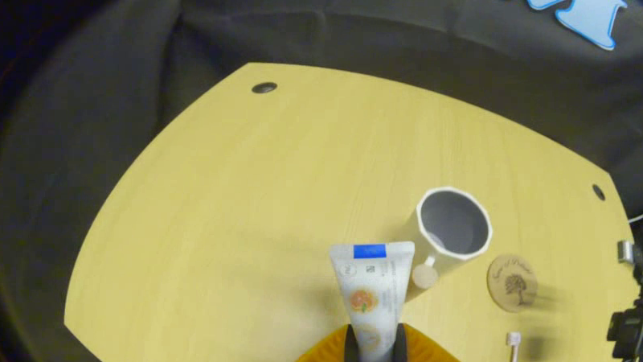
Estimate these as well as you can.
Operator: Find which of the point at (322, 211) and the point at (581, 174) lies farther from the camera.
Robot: the point at (581, 174)
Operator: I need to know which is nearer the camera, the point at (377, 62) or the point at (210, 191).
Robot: the point at (210, 191)
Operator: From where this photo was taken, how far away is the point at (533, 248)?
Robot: about 29.2 centimeters
